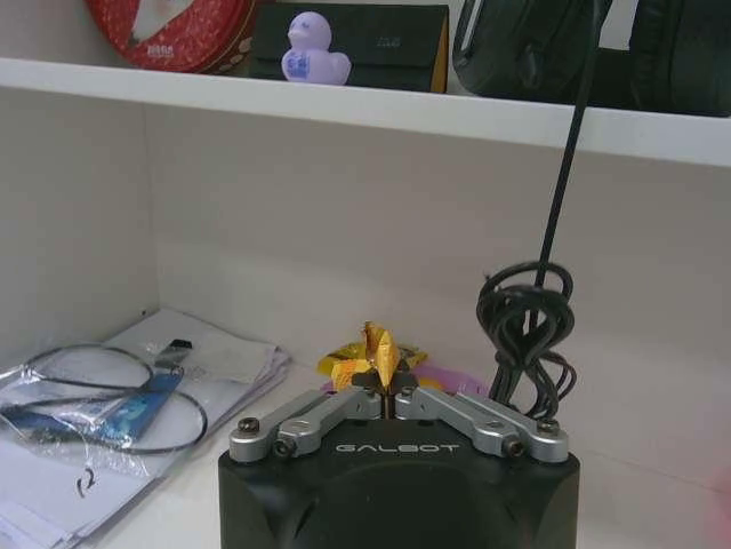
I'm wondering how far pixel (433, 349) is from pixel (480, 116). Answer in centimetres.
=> 37 cm
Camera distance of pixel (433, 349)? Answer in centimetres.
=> 54 cm
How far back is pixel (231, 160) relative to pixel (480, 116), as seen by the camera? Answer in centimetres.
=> 35 cm
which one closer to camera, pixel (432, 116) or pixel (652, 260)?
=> Pixel (432, 116)
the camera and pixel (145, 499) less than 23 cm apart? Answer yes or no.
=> No
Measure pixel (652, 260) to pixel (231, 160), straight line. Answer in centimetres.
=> 48 cm
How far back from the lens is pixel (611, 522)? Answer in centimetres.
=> 41 cm
